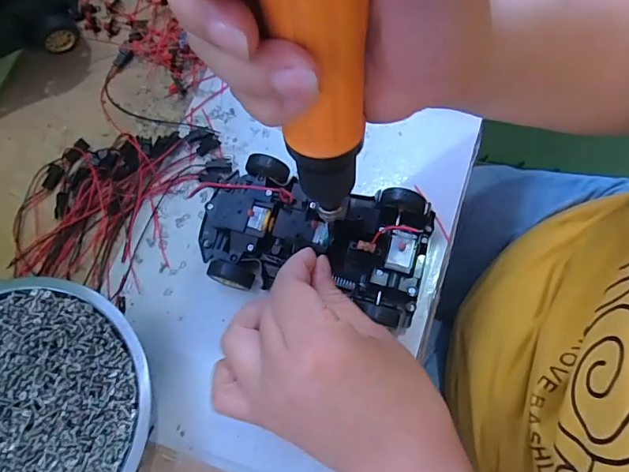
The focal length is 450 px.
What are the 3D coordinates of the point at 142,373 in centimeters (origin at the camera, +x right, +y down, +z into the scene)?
(-9.6, 7.6, 25.1)

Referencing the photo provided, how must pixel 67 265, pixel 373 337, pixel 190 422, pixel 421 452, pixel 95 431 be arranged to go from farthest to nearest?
pixel 67 265, pixel 190 422, pixel 95 431, pixel 373 337, pixel 421 452

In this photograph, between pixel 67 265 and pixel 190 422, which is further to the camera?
pixel 67 265

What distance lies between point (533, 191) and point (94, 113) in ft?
1.264

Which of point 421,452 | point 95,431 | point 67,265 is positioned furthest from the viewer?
point 67,265

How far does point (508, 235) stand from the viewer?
40.6cm

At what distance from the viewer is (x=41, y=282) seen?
10.37 inches

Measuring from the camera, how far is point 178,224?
12.43 inches

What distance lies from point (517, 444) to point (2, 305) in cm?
32.7

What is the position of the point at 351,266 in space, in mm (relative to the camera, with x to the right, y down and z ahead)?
(24, 20, 295)

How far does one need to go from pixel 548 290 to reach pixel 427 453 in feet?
0.567

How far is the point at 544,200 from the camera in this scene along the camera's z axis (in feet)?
1.359

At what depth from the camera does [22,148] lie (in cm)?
33.9

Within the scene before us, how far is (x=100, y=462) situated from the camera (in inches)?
9.45

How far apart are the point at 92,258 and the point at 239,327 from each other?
144 millimetres

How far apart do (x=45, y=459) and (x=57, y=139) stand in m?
0.222

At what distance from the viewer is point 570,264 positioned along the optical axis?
30.1 cm

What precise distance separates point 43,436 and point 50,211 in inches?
5.97

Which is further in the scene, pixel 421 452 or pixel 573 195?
pixel 573 195

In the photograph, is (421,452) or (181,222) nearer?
(421,452)

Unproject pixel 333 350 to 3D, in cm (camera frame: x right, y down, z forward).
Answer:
(0.8, 4.8, 18.8)

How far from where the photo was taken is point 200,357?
0.957ft

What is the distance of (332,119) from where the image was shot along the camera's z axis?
15.8 cm
